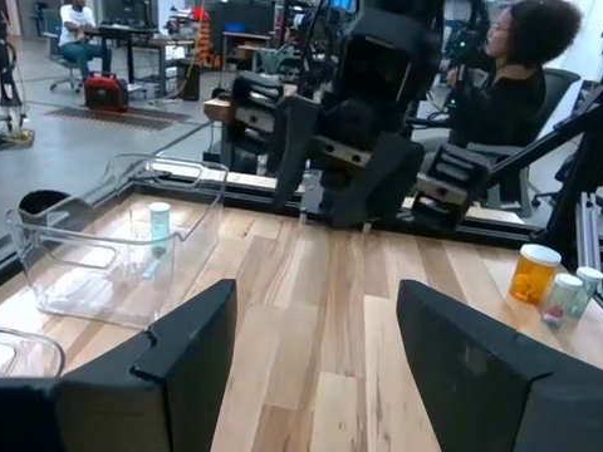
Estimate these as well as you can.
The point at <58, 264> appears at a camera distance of 15.1 inches.
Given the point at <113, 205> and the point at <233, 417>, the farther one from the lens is the point at <113, 205>.
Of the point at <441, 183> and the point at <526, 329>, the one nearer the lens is the point at <441, 183>.
